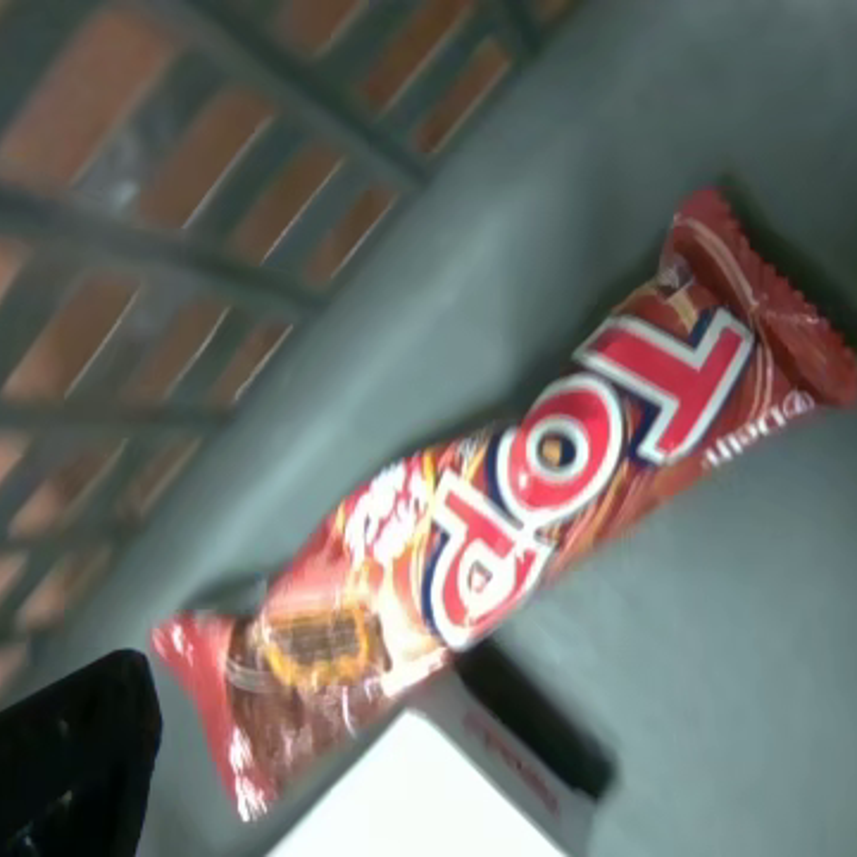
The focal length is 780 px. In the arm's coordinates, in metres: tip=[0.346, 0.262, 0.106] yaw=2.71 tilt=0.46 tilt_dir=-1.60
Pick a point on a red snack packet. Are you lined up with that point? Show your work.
Red snack packet: pixel (715, 358)
Going straight down, the gripper lands at: (591, 562)
Error right in the picture ≈ 0.027 m
Error up in the picture ≈ 0.045 m
Picture right, in the arm's axes = (cos(yaw), sin(yaw)) = (cos(2.71), sin(2.71)) = (-0.908, 0.418)
Picture up, in the arm's axes = (-sin(yaw), cos(yaw)) = (-0.418, -0.908)
Move = error right × picture right + error up × picture up = 0.027 × (-0.908, 0.418) + 0.045 × (-0.418, -0.908) = (-0.043, -0.030) m
New position = tip + move = (0.346, 0.262) + (-0.043, -0.030) = (0.303, 0.232) m
Length of the move = √((-0.043)² + (-0.030)²) = 0.052 m
Lined up (within 0.02 m)? 0.052 ≥ 0.02, so no
